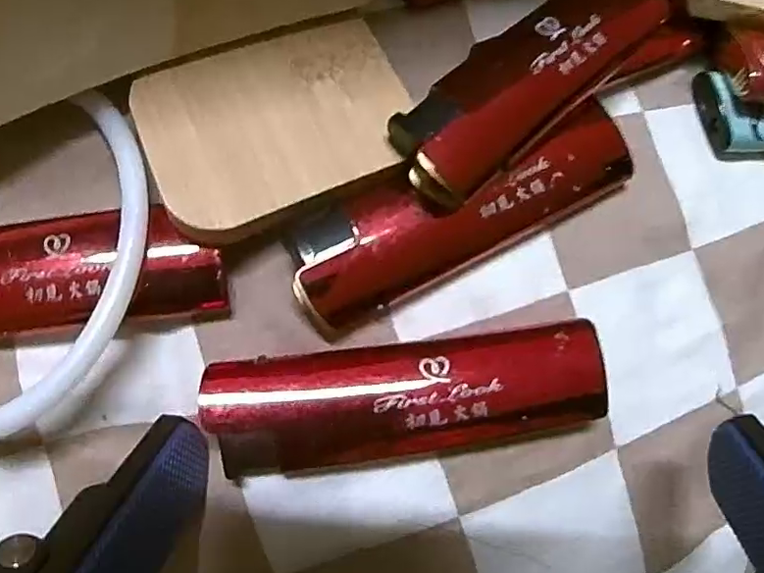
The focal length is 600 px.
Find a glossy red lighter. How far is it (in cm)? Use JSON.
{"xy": [477, 390], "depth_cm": 11.3}
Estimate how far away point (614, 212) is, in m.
0.142
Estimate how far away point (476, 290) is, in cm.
12.7
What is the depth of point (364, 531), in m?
0.112
